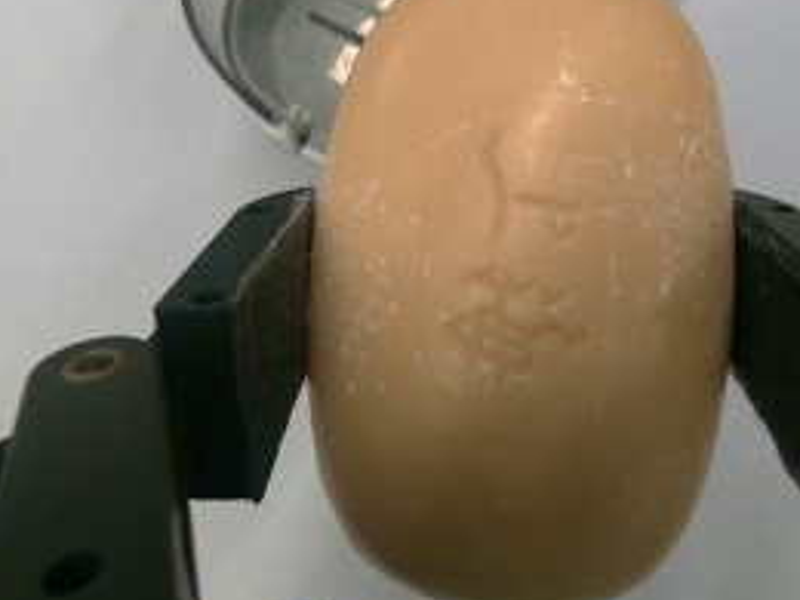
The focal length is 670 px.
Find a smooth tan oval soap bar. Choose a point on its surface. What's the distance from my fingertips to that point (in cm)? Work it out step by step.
Where the fingertips would meet: pixel (500, 223), depth ~ 10.8 cm
Smooth tan oval soap bar: pixel (521, 244), depth ~ 8.0 cm
Forward = object depth - fingertip depth = 8.0 - 10.8 = -2.8 cm
Right of the fingertips ~ 0.1 cm
Down from the fingertips ~ 0.4 cm
Total distance = sqrt(forward**2 + right**2 + down**2) = sqrt((-2.8)**2 + 0.1**2 + 0.4**2) = 2.8 cm
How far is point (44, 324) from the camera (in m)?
0.194
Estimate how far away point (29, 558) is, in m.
0.049
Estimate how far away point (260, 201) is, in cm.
9.8
